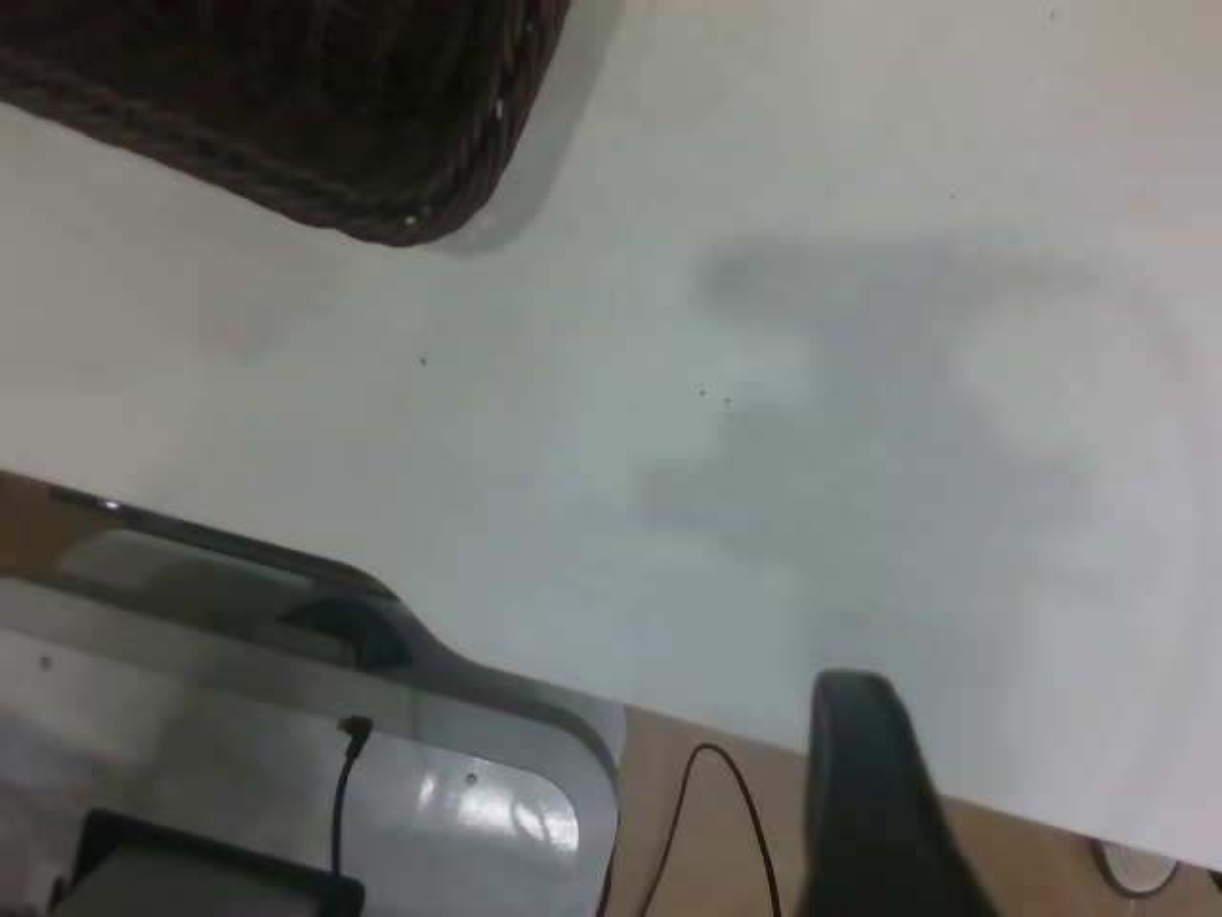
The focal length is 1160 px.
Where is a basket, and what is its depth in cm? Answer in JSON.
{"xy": [367, 119], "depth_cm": 41.5}
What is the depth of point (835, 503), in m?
0.443
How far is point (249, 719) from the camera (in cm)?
79.4
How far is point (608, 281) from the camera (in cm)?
43.5
